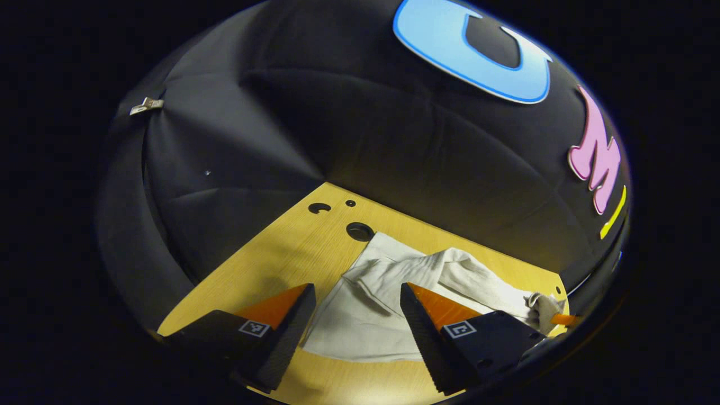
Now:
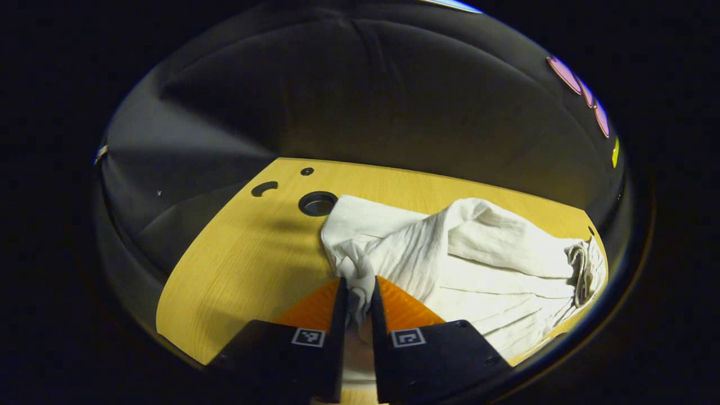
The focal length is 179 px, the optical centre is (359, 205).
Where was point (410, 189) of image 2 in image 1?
[420, 235]
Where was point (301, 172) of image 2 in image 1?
[346, 202]
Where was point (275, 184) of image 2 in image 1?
[327, 207]
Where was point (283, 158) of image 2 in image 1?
[330, 183]
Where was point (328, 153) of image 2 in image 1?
[368, 192]
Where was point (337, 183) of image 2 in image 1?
[373, 219]
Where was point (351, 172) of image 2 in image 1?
[383, 213]
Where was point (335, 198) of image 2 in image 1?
[371, 231]
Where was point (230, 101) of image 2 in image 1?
[311, 126]
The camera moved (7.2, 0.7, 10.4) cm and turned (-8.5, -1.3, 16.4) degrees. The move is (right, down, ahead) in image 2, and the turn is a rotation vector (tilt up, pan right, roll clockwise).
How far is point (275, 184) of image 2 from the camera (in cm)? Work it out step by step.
Match in image 1: (327, 207)
Lens distortion: too large to triangulate
Estimated depth ≈ 26.4 cm
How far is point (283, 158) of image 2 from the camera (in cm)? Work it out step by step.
Match in image 1: (330, 183)
Lens distortion: too large to triangulate
Estimated depth ≈ 33.6 cm
